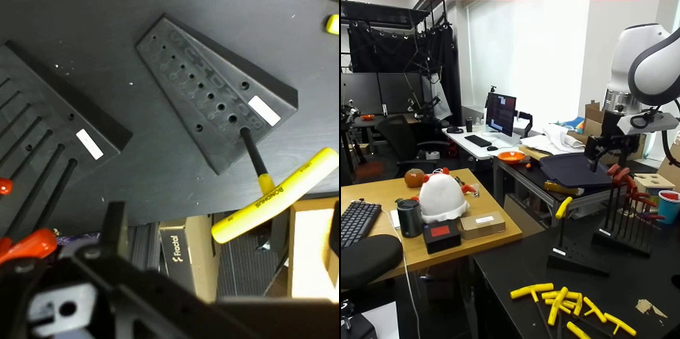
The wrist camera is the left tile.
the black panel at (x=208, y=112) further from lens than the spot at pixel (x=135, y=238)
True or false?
false

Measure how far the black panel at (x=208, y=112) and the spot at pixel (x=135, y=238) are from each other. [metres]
0.278 metres

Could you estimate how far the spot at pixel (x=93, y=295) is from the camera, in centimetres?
11.2 centimetres

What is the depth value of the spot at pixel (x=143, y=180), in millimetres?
568 millimetres

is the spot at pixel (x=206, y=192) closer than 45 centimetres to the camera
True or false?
false

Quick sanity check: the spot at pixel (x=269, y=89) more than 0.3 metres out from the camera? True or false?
true

